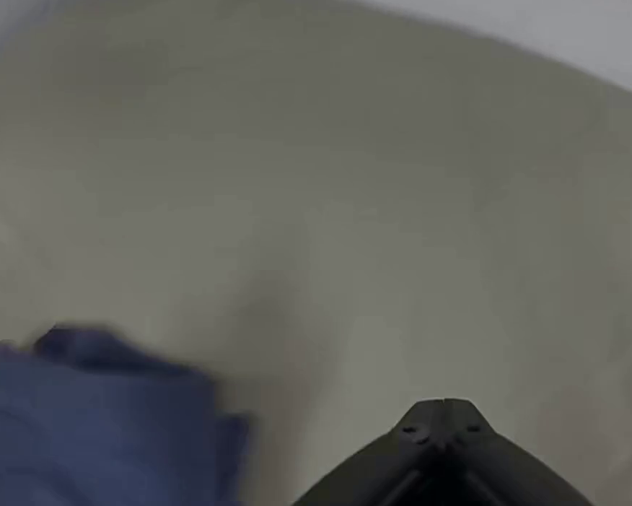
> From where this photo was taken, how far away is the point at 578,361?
Approximately 32.3 cm.
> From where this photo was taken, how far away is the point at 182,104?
Approximately 49.9 cm.
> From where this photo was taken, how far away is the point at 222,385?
Approximately 30.2 cm.
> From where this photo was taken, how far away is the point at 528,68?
Approximately 76.5 cm.
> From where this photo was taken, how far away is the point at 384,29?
Approximately 76.5 cm.
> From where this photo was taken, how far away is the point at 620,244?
Approximately 42.7 cm.
